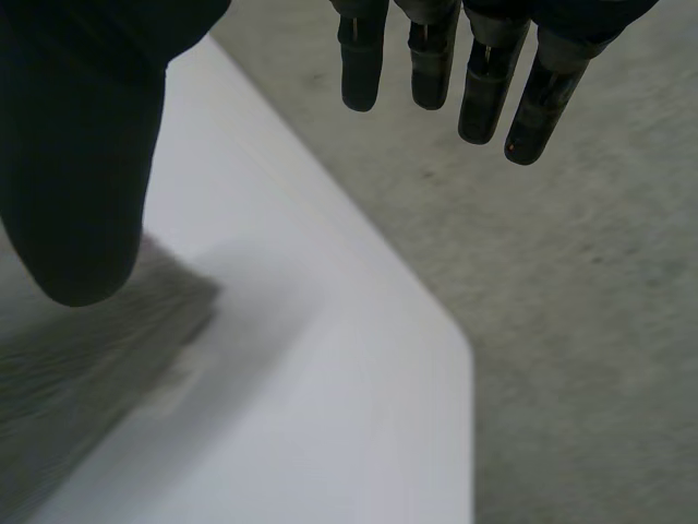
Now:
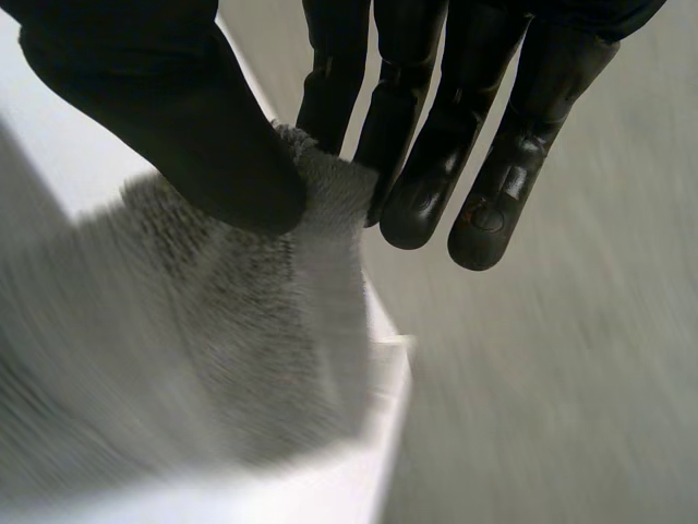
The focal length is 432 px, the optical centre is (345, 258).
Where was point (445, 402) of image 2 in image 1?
[517, 384]
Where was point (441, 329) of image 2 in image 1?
[498, 310]
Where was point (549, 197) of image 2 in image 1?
[589, 151]
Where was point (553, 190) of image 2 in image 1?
[592, 143]
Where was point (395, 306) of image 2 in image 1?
[446, 295]
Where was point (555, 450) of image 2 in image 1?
[646, 415]
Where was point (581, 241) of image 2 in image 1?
[634, 191]
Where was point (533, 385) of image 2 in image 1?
[609, 351]
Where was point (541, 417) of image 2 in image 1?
[623, 383]
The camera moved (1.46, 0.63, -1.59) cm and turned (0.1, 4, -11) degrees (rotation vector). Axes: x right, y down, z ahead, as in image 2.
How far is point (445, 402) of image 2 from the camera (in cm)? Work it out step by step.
Same point in image 1: (517, 384)
Lens distortion: small
Corrected for the turn = (517, 384) rotated by (-0.1, -4, 11) degrees = (457, 409)
Parallax in x = 457 - 445 = 12 px
Pixels from centre = 457 - 345 = 112 px
Depth = (focal length * move right - pixels from centre * move ahead) / parallax = (432 * 1.46 - 112 * (-1.59)) / 12 = (630.72 - (-178.08)) / 12 = 808.8 / 12 = 67.4 cm
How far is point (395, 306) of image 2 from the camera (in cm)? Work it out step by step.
Same point in image 1: (446, 295)
Lens distortion: small
Corrected for the turn = (446, 295) rotated by (-0.1, -4, 11) degrees = (406, 311)
Parallax in x = 406 - 395 = 11 px
Pixels from centre = 406 - 345 = 61 px
Depth = (focal length * move right - pixels from centre * move ahead) / parallax = (432 * 1.46 - 61 * (-1.59)) / 11 = (630.72 - (-96.99)) / 11 = 727.71 / 11 = 66.2 cm
